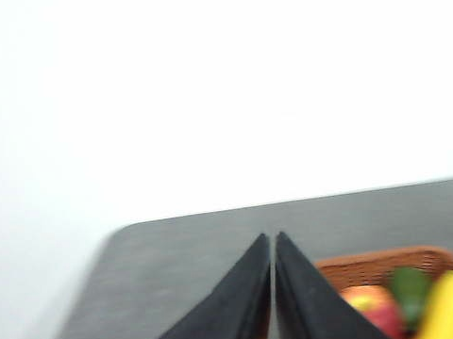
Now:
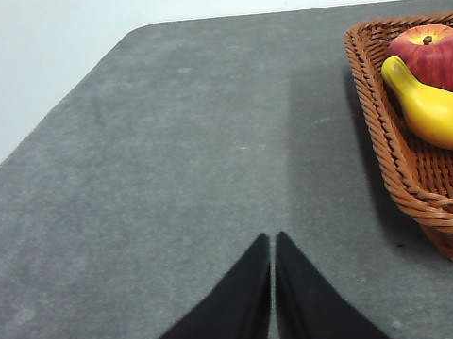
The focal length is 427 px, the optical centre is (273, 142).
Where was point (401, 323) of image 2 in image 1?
out of view
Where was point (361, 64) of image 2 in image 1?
hidden
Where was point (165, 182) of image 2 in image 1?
out of view
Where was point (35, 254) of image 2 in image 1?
out of view
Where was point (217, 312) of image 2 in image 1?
on the gripper
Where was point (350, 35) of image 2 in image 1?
hidden
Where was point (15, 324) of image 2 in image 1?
out of view
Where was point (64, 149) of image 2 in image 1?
out of view
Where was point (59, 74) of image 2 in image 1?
[29, 278]
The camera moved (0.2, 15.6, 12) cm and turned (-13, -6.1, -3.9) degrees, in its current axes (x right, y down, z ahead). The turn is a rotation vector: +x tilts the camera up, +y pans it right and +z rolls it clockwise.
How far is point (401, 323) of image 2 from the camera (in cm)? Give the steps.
Same point in image 1: out of view, so can't triangulate
Estimated depth ≈ 22.4 cm
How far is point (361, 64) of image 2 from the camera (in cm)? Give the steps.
Same point in image 1: hidden, so can't triangulate
Estimated depth ≈ 34.7 cm
